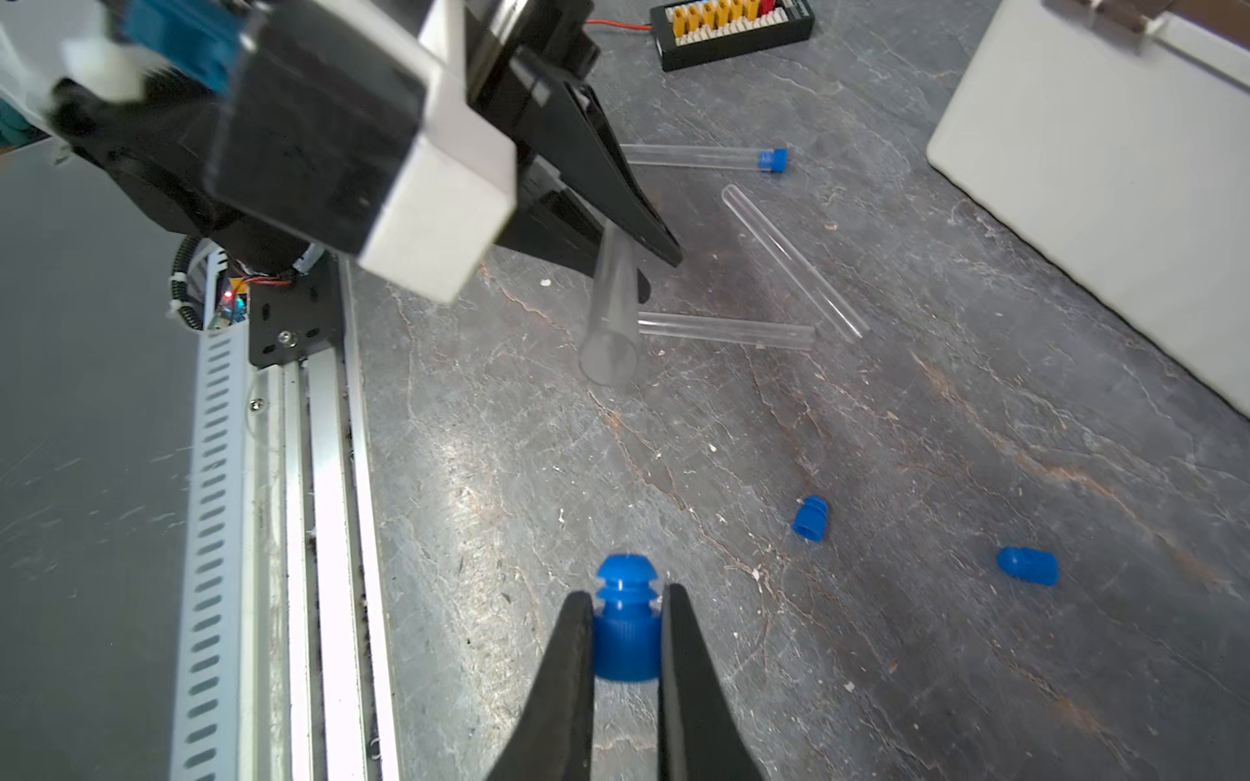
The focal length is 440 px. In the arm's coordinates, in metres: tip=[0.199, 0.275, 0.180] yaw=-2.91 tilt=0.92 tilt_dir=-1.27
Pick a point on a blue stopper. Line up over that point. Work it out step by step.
Blue stopper: at (625, 621)
Where the gripper would land: (618, 628)
Gap right in the image ~ 0.002 m
Gap up in the image ~ 0.001 m
Image right, in the arm's axes = (cos(yaw), sin(yaw)) = (cos(-2.91), sin(-2.91)) = (-0.973, -0.230)
Image up, in the arm's axes = (-sin(yaw), cos(yaw)) = (0.230, -0.973)
Move = gap right * image right + gap up * image up = 0.002 * (-0.973, -0.230) + 0.001 * (0.230, -0.973) = (-0.002, -0.001) m
New position = tip + move = (0.199, 0.275) + (-0.002, -0.001) = (0.197, 0.274) m
Distance to move = sqrt((-0.002)**2 + (-0.001)**2) = 0.002 m
Lined up before moving (within 0.02 m)? 0.002 < 0.02, so yes
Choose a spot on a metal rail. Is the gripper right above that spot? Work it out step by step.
Metal rail: at (324, 541)
Where the gripper would land: (618, 628)
Gap right in the image ~ -0.208 m
Gap up in the image ~ 0.036 m
Image right, in the arm's axes = (cos(yaw), sin(yaw)) = (cos(-2.91), sin(-2.91)) = (-0.973, -0.230)
Image up, in the arm's axes = (-sin(yaw), cos(yaw)) = (0.230, -0.973)
Move = gap right * image right + gap up * image up = -0.208 * (-0.973, -0.230) + 0.036 * (0.230, -0.973) = (0.211, 0.013) m
New position = tip + move = (0.199, 0.275) + (0.211, 0.013) = (0.410, 0.288) m
Distance to move = sqrt(0.211**2 + 0.013**2) = 0.211 m
Lined up (within 0.02 m)? 0.211 >= 0.02, so no
